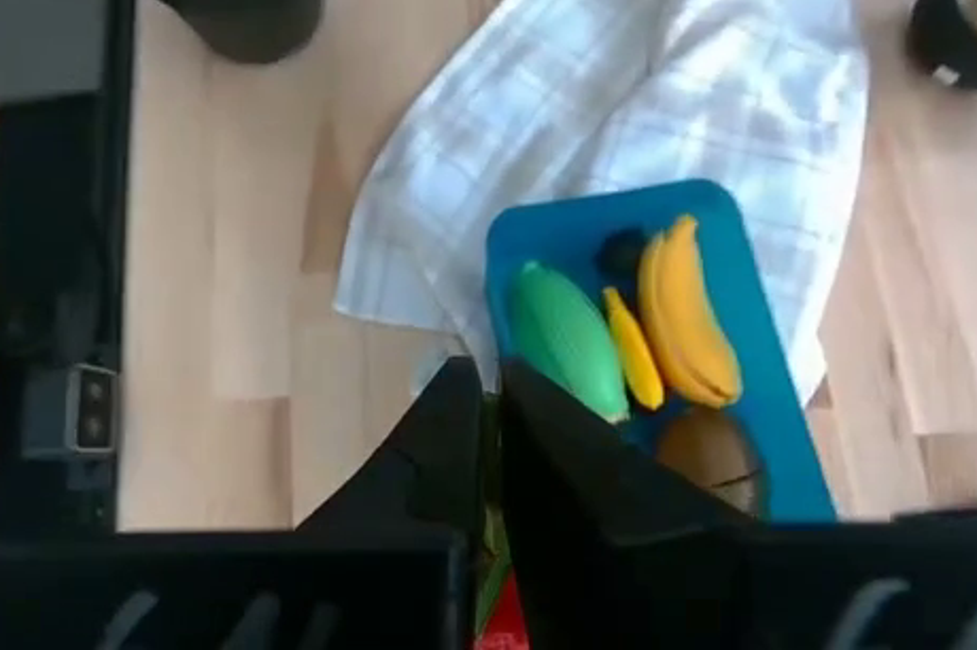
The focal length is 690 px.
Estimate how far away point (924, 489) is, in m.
0.384
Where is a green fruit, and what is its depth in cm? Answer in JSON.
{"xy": [568, 340], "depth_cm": 33.6}
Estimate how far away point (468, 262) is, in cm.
40.0
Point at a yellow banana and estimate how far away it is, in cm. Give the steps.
Location: (691, 313)
Endpoints: (658, 236), (707, 406)
Apparent size = √((707 − 658)² + (406 − 236)²) = 177 px
Physical size ≈ 8.9 cm
Depth = focal length × physical size ÷ apparent size = 690 × 8.9 ÷ 177 = 34.7 cm
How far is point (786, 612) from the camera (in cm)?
3.7
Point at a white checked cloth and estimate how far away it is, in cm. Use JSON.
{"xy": [670, 56], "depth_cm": 41.9}
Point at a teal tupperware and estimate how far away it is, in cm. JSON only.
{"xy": [776, 364], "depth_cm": 32.7}
